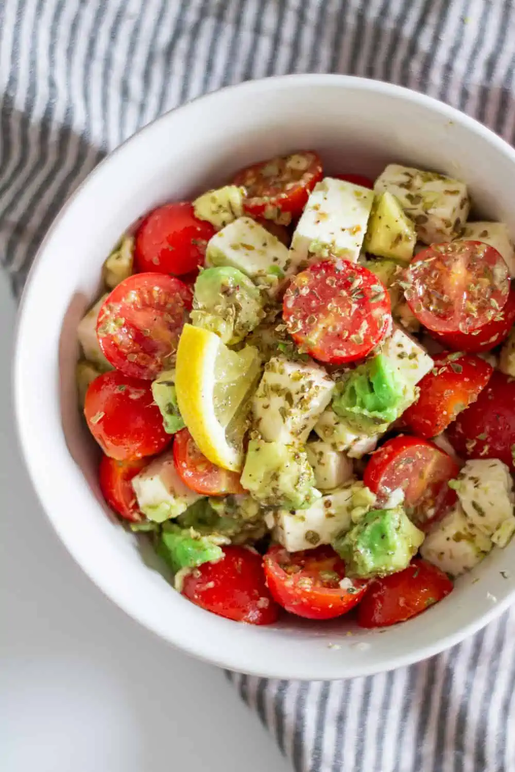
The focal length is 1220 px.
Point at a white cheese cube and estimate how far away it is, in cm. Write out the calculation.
Pixel: (428, 200)
Opposite edges: (384, 169), (462, 225)
Apparent size = √((462 - 384)² + (225 - 169)²) = 96 px
True size ≈ 2.6 cm
Depth = focal length · true size / apparent size = 1220 · 2.6 / 96 = 33.0 cm
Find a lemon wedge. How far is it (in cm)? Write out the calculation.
Pixel: (216, 393)
Opposite edges: (205, 330), (228, 468)
Apparent size = √((228 - 205)² + (468 - 330)²) = 140 px
True size ≈ 3.5 cm
Depth = focal length · true size / apparent size = 1220 · 3.5 / 140 = 30.5 cm
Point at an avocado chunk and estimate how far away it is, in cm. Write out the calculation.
Pixel: (379, 543)
Opposite edges: (343, 560), (417, 528)
Apparent size = √((417 - 343)² + (560 - 528)²) = 81 px
True size ≈ 2.1 cm
Depth = focal length · true size / apparent size = 1220 · 2.1 / 81 = 31.6 cm
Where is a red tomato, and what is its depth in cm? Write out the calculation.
Pixel: (337, 311)
Opposite edges: (284, 295), (390, 327)
Apparent size = √((390 - 284)² + (327 - 295)²) = 111 px
True size ≈ 2.8 cm
Depth = focal length · true size / apparent size = 1220 · 2.8 / 111 = 30.8 cm
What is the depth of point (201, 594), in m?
0.325
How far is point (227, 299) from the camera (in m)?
0.312
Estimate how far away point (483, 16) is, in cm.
35.9
